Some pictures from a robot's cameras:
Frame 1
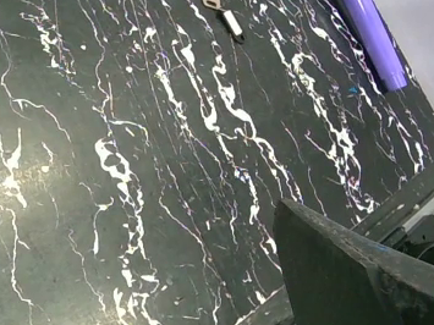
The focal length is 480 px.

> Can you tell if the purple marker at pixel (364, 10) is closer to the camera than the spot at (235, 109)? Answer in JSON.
{"value": false}
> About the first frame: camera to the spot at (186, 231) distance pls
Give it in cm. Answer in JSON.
{"value_cm": 44}
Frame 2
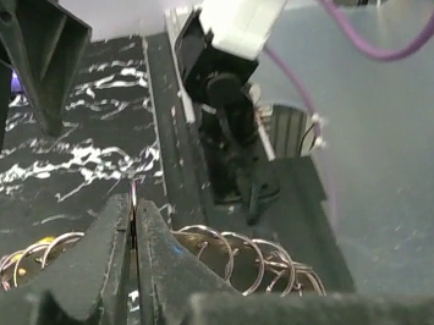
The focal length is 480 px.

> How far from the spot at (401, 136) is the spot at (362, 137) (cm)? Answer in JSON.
{"value_cm": 4}
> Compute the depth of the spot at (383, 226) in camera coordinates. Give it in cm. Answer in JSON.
{"value_cm": 50}
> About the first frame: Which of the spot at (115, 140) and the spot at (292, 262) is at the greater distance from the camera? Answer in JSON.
{"value": "spot at (115, 140)"}
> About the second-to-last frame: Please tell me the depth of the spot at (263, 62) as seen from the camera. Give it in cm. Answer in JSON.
{"value_cm": 58}
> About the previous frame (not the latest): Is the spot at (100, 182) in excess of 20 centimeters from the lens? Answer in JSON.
{"value": true}
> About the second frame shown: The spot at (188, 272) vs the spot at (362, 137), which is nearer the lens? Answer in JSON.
{"value": "spot at (188, 272)"}
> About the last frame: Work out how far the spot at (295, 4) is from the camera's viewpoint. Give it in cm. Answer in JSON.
{"value_cm": 77}
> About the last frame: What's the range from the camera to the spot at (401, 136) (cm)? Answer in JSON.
{"value_cm": 58}
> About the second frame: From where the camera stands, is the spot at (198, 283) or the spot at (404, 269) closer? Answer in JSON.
{"value": "spot at (198, 283)"}
